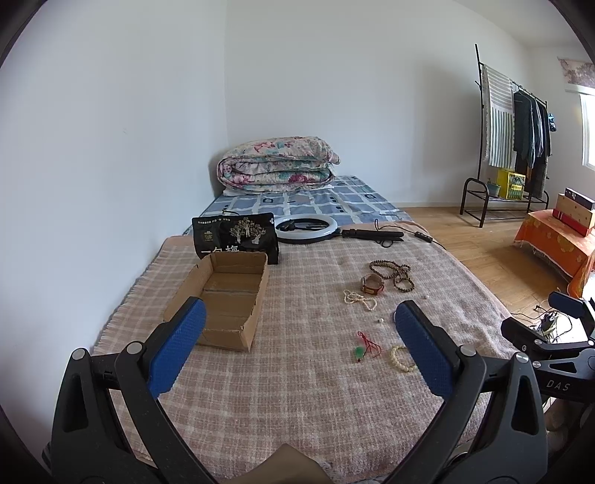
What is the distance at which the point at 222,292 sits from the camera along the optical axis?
1.670 feet

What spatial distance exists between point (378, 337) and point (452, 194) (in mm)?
2230

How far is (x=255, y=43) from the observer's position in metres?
1.335

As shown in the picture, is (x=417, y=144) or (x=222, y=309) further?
(x=417, y=144)

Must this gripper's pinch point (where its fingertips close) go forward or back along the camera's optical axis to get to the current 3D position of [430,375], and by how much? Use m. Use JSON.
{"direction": "back", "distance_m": 0.064}

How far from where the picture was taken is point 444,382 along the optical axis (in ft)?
0.186

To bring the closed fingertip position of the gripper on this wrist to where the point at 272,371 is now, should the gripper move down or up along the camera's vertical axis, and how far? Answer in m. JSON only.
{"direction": "down", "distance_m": 0.191}

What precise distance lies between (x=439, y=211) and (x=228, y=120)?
2.057 meters

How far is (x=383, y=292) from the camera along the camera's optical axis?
0.491 metres

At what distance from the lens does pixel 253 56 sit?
1388 millimetres

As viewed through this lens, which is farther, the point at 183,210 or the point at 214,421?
the point at 183,210

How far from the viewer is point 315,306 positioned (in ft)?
1.537

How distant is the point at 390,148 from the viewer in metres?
1.776

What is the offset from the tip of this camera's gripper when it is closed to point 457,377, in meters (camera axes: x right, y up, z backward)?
(0.055, -0.015, 0.077)

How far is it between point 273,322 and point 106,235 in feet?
1.549

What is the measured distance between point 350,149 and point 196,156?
1.235 m

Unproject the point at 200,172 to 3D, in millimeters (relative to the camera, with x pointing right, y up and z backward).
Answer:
(-528, 336, -1136)

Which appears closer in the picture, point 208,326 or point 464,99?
point 208,326

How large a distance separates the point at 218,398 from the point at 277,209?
89.1 centimetres

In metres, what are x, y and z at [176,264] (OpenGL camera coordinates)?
(-0.372, -0.093, -0.629)

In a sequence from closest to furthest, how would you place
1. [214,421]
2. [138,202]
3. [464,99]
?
[214,421] < [138,202] < [464,99]

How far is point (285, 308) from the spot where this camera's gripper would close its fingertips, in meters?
0.360

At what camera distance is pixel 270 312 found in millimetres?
460

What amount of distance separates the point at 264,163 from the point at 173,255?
83.5cm

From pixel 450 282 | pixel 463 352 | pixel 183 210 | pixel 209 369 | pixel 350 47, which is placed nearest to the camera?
pixel 463 352

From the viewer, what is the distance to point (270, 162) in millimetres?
1317

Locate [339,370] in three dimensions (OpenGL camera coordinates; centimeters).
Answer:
(6.8, -22.2, -32.4)
